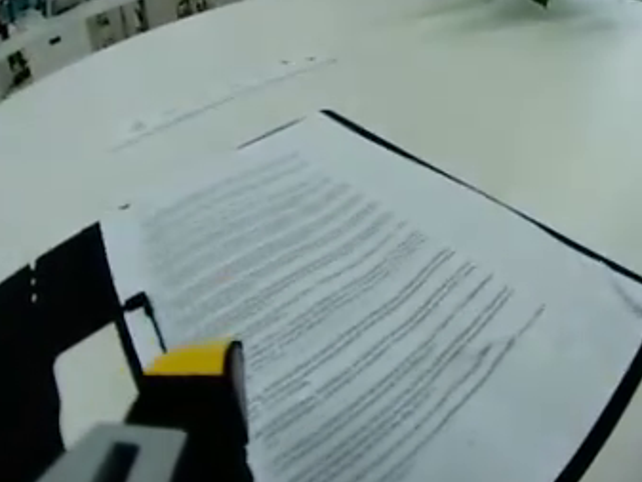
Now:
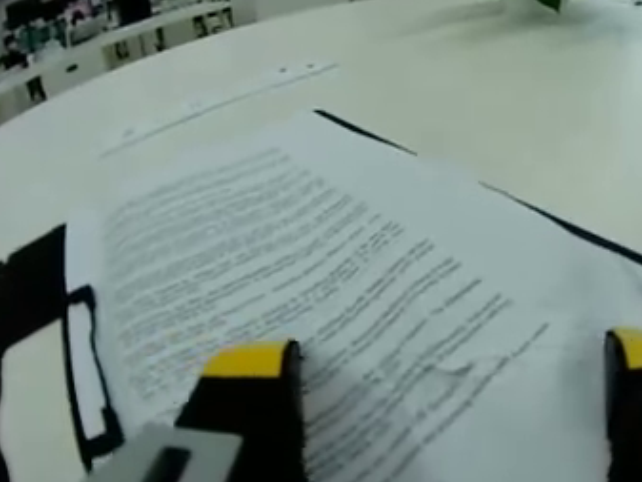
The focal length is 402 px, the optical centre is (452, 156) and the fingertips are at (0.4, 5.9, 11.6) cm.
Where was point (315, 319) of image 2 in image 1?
[356, 310]
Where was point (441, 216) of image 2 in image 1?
[456, 224]
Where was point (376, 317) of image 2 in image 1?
[413, 310]
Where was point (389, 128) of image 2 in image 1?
[396, 132]
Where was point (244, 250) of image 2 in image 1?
[286, 252]
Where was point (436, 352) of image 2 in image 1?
[463, 337]
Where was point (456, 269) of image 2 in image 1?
[473, 270]
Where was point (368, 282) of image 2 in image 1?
[402, 281]
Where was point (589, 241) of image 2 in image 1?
[577, 250]
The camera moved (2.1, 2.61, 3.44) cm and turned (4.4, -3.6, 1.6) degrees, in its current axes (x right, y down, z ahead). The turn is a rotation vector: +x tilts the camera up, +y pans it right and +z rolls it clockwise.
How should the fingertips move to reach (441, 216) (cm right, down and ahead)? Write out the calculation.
Same point in image 1: (456, 224)
Lens distortion: small
Without the rotation = (456, 224) rotated by (-4.4, 3.6, -1.6) degrees = (484, 256)
Shift in x = 484 - 441 = 43 px
Pixels from centre = 484 - 452 = 32 px
Depth = (focal length * move right - pixels from centre * move ahead) / shift = (402 * 2.1 - 32 * 3.44) / 43 = (844.2 - 110.08) / 43 = 734.12 / 43 = 17.1 cm
Right of the camera = (x - centre x) * depth / focal length = (441 - 452) * 17.1 / 402 = -0.5 cm
Down from the camera = (y - centre y) * depth / focal length = (216 - 156) * 17.1 / 402 = 2.6 cm
From the fingertips = (right, down, depth) - fingertips = (-0.5, 2.6, 17.1) - (0.4, 5.9, 11.6) = (-0.9, -3.3, 5.5) cm
Would closing now pinch that exact spot? no
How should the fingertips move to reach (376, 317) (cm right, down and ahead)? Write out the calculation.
Same point in image 1: (413, 310)
Lens distortion: small
Without the rotation = (413, 310) rotated by (-4.4, 3.6, -1.6) degrees = (442, 347)
Shift in x = 442 - 376 = 66 px
Pixels from centre = 442 - 452 = -10 px
Depth = (focal length * move right - pixels from centre * move ahead) / shift = (402 * 2.1 - (-10) * 3.44) / 66 = (844.2 - (-34.4)) / 66 = 878.6 / 66 = 13.3 cm
Right of the camera: about -2.7 cm
Down from the camera: about 5.7 cm
From the fingertips = (right, down, depth) - fingertips = (-2.7, 5.7, 13.3) - (0.4, 5.9, 11.6) = (-3.1, -0.2, 1.7) cm
Would closing now pinch that exact spot? no
